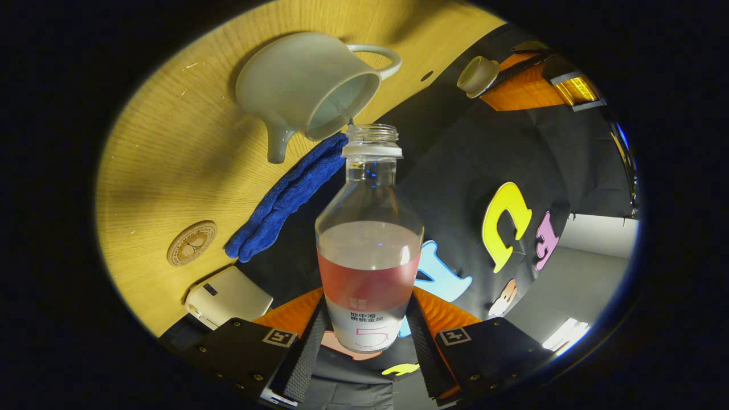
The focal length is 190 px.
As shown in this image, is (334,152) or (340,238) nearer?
(340,238)

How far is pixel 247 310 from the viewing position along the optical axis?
238 millimetres

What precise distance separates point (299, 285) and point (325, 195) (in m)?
0.27

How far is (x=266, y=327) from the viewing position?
60mm

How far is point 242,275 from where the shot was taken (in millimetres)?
329

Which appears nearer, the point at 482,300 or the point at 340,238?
the point at 340,238

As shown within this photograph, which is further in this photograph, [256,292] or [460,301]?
[460,301]

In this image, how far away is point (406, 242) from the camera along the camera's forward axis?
0.244 ft

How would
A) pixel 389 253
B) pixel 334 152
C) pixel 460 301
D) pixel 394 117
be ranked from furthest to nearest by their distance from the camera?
pixel 460 301 → pixel 394 117 → pixel 334 152 → pixel 389 253

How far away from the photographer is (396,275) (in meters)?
0.07

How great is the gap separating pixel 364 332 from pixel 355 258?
0.215 ft

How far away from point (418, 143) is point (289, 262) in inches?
18.73

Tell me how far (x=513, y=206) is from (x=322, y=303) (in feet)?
2.16

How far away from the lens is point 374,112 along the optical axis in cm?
37.2

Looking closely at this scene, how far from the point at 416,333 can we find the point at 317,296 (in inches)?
2.84

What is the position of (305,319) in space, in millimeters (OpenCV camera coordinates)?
(-34, 70, 81)

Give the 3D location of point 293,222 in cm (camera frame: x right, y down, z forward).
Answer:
(-17.3, 3.3, 40.4)

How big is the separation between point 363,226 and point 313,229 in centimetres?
36.0

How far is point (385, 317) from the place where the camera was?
0.08m

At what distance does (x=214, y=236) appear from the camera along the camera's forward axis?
181mm

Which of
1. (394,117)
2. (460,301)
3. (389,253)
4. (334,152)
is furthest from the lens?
(460,301)

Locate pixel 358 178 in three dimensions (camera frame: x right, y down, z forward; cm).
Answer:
(-0.4, -1.6, 8.0)

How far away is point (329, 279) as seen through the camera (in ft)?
0.27
